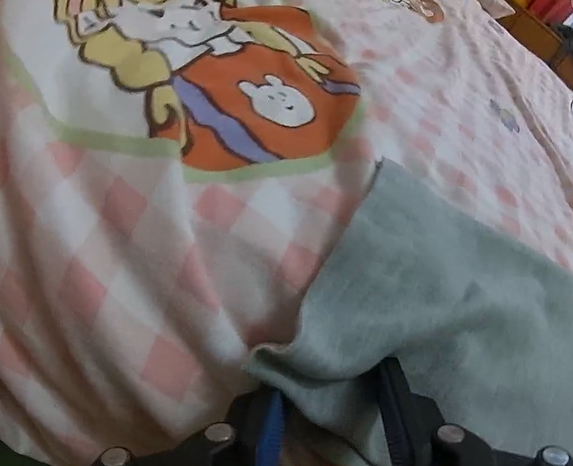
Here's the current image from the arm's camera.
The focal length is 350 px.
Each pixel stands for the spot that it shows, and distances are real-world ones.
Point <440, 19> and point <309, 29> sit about 47.2 cm from each other.
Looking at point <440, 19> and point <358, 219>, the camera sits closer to point <358, 219>.
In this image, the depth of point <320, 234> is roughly 13.0 cm.
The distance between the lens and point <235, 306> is 11.0 cm.
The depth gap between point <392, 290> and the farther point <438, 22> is 41.6 cm.
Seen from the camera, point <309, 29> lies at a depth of 26.1 cm.
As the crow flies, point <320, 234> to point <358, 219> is 1.6 cm.
